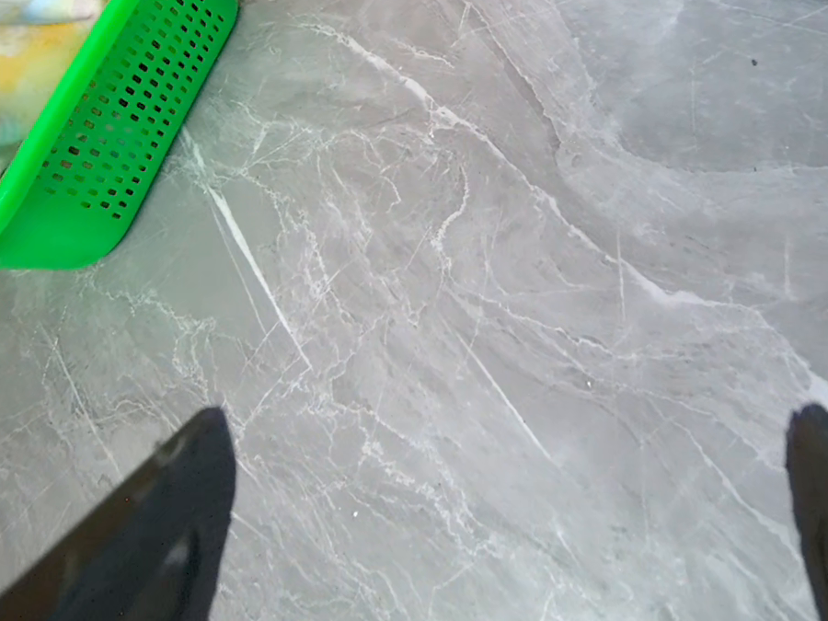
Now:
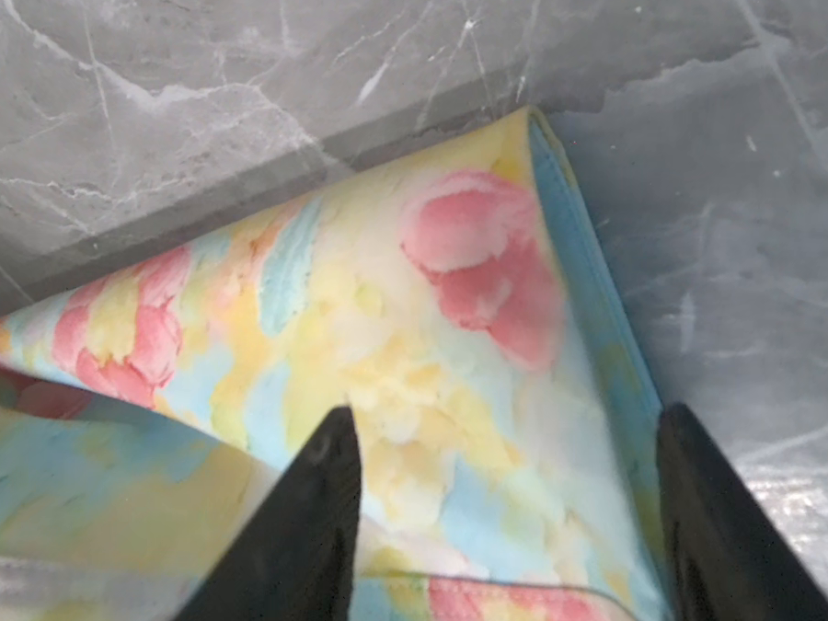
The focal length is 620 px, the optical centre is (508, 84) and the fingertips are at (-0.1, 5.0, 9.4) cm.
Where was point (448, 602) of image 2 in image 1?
out of view
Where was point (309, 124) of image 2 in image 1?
[799, 348]
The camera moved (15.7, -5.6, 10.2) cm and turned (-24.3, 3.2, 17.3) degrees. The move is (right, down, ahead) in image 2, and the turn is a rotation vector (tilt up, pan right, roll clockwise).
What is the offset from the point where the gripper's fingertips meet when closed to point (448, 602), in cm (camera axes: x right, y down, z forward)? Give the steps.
In image 1: out of view, so can't triangulate
Estimated depth ~ 12.4 cm
Right of the camera ~ -1.2 cm
Down from the camera ~ 9.7 cm
Offset = (right, down, depth) - fingertips = (-1.2, 9.7, 12.4) - (-0.1, 5.0, 9.4) = (-1.1, 4.7, 3.0) cm
Is that point where the fingertips would close? no
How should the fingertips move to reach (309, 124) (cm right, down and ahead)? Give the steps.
In image 1: (799, 348)
Lens distortion: small
Without the rotation = (799, 348) rotated by (24.3, -3.2, -17.3) degrees = (766, -12)
Parallax in x = 766 - 309 = 457 px
Pixels from centre = 766 - 508 = 258 px
Depth = (focal length * move right - pixels from centre * move ahead) / parallax = (620 * 15.7 - 258 * 10.2) / 457 = (9734 - 2631.6) / 457 = 7102.4 / 457 = 15.5 cm
Right of the camera = (x - centre x) * depth / focal length = (309 - 508) * 15.5 / 620 = -5.0 cm
Down from the camera = (y - centre y) * depth / focal length = (124 - 84) * 15.5 / 620 = 1.0 cm
Offset = (right, down, depth) - fingertips = (-5.0, 1.0, 15.5) - (-0.1, 5.0, 9.4) = (-4.9, -4.0, 6.1) cm
Is that point where the fingertips would close? no
